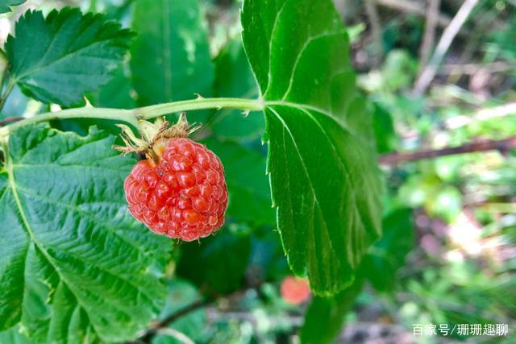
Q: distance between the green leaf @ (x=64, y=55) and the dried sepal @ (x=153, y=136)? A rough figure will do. around 4 centimetres
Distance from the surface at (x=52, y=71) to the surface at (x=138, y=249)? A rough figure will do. around 4 centimetres
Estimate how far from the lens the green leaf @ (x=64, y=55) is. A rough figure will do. around 14 centimetres
